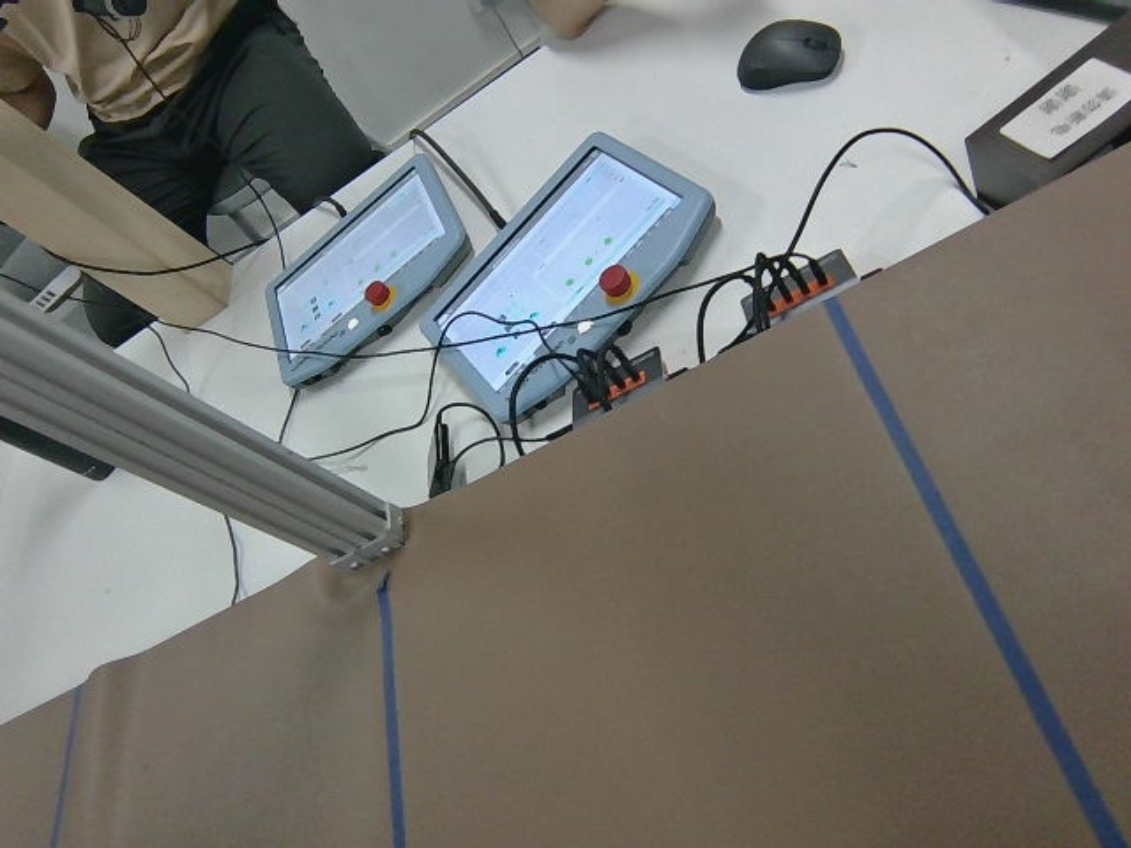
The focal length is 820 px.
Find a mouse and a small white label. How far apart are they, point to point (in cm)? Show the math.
Mouse: at (790, 52), depth ≈ 79.8 cm
Small white label: at (1093, 92), depth ≈ 56.1 cm
Gap in the image plane ≈ 19.7 cm
Depth gap = 79.8 - 56.1 = 23.7 cm
Total distance = sqrt(gap in the image plane^2 + depth gap^2) = sqrt(19.7^2 + 23.7^2) = 30.8 cm
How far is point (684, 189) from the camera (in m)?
0.78
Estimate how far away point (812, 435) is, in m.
0.52
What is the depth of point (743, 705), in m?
0.47
